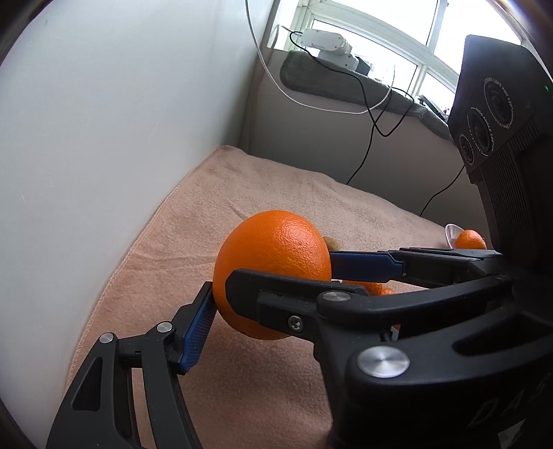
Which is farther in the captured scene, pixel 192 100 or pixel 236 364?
pixel 192 100

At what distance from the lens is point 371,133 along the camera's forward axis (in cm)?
38.2

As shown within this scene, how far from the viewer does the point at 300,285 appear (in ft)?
0.21

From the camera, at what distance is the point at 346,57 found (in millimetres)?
317

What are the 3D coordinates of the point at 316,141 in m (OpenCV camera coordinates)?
(0.095, -0.188, 0.421)

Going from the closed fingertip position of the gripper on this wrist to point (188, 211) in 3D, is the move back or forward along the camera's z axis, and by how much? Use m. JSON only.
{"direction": "forward", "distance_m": 0.073}

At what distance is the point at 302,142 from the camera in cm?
42.9

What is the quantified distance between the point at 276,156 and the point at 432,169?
390 mm

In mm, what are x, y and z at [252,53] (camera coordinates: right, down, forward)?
(-35, -317, 284)

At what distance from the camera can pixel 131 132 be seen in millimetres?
109

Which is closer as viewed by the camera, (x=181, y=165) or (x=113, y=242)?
(x=113, y=242)

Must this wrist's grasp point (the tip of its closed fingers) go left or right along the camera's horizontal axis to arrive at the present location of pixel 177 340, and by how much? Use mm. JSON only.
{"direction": "left", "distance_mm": 35}

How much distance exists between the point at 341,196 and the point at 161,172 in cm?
23.8

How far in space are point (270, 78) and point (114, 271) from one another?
1.385ft

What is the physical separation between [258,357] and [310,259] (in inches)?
3.32

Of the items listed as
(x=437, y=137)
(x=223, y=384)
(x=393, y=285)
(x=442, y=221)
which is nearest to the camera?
(x=223, y=384)

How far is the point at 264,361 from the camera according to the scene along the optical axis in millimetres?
124

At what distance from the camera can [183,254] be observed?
0.17 meters

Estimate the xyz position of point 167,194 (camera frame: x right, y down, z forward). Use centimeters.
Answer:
(-11.0, -3.6, 20.0)

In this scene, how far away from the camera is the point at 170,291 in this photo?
14.2 cm

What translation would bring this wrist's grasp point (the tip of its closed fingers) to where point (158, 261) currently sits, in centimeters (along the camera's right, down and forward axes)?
(-9.4, -0.8, 2.6)

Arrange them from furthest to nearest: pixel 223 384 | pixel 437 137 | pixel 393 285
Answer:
pixel 437 137, pixel 393 285, pixel 223 384

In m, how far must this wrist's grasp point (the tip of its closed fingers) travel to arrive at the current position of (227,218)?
0.10

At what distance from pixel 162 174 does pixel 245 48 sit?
0.25 meters

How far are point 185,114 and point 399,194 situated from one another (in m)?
0.49

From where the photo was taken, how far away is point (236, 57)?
0.23 metres

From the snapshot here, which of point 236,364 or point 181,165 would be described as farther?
point 181,165
